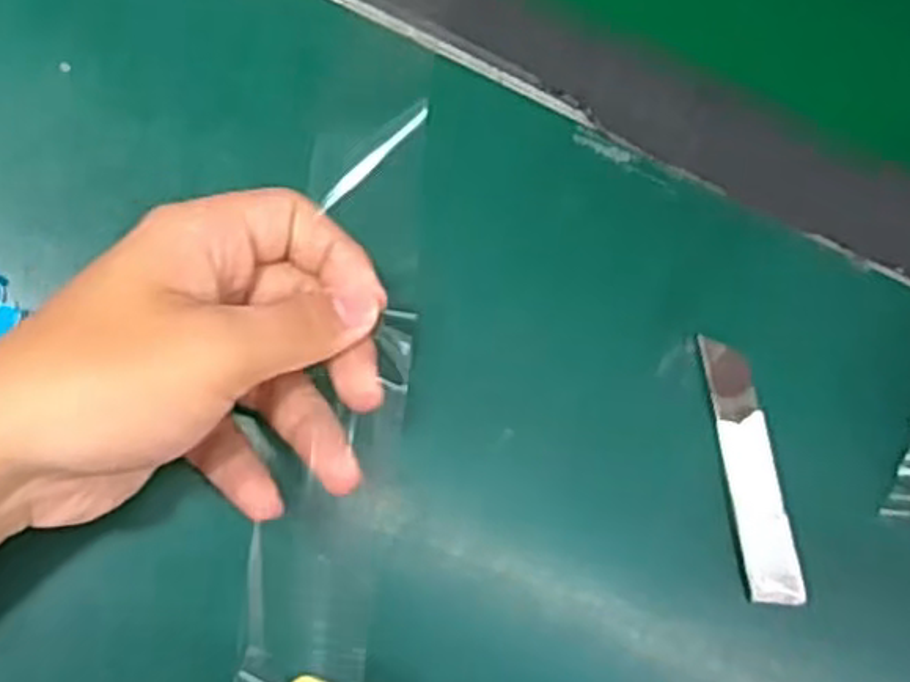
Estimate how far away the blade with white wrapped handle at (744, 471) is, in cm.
37.7
